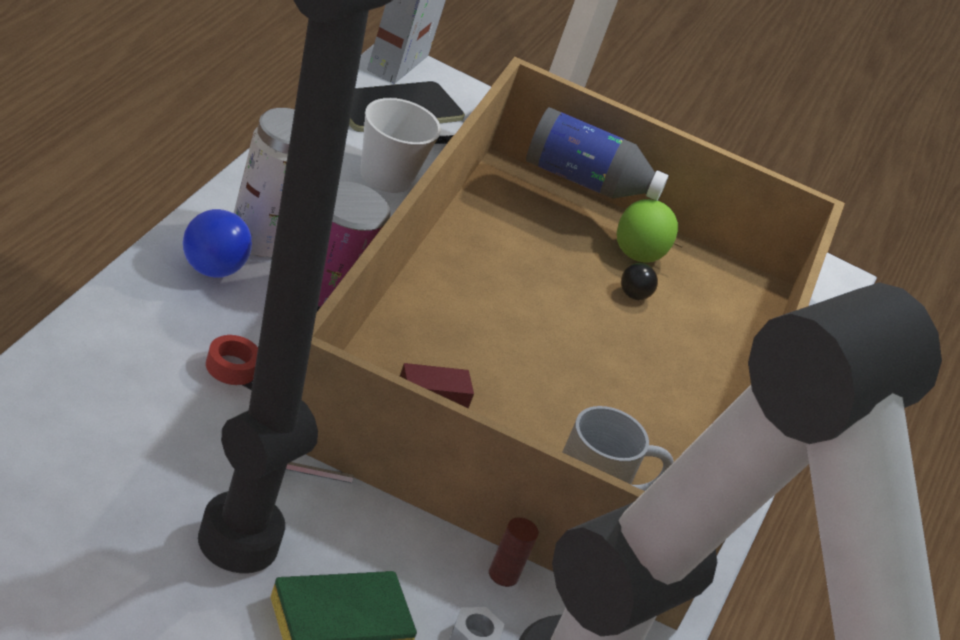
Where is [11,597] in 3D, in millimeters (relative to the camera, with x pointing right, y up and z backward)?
(-363, -215, -1394)

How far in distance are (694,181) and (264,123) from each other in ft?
1.734

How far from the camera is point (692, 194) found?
2020 mm

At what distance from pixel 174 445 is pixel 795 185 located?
77.7 cm

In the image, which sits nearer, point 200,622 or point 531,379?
point 200,622

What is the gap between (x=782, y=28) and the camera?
397.8 cm

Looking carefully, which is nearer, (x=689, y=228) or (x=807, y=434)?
(x=807, y=434)

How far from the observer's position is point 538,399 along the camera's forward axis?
175.3 cm

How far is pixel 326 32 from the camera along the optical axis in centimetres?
120.9

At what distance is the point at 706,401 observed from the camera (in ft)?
5.995

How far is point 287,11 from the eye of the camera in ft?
11.239

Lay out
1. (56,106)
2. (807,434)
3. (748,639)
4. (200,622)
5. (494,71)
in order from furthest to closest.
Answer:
1. (494,71)
2. (56,106)
3. (748,639)
4. (200,622)
5. (807,434)

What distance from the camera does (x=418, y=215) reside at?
179.8cm

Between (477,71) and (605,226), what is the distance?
4.896ft

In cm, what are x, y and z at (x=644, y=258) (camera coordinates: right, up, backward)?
(17.9, 6.7, -195.8)

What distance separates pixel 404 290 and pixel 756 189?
0.432m

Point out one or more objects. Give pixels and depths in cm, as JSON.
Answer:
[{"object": "hex key", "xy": [320, 472], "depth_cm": 158.8}, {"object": "bottle", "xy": [592, 158], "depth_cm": 194.1}]

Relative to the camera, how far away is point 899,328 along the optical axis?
1.162m
